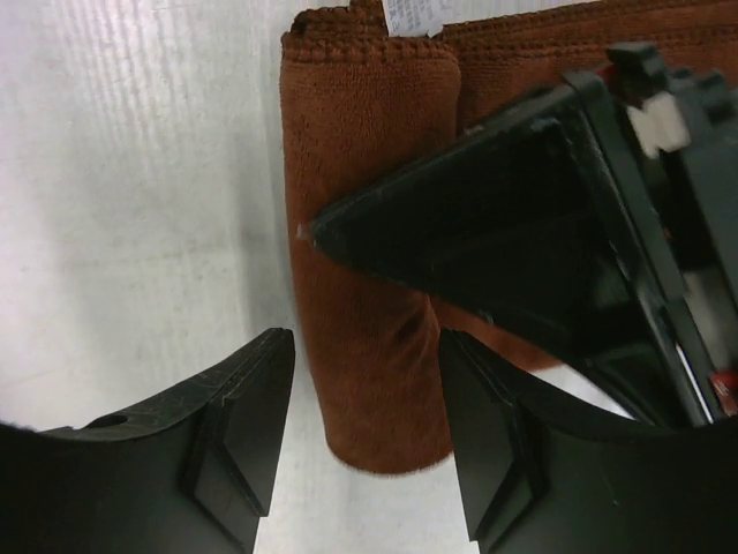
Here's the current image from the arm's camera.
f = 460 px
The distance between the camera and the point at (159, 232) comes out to 7in.
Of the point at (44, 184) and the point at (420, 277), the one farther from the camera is the point at (44, 184).
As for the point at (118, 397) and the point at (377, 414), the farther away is the point at (118, 397).
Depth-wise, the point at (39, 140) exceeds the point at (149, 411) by 3in.
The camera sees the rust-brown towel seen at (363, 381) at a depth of 6in.
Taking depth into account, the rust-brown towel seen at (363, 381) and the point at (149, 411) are 3in apart.
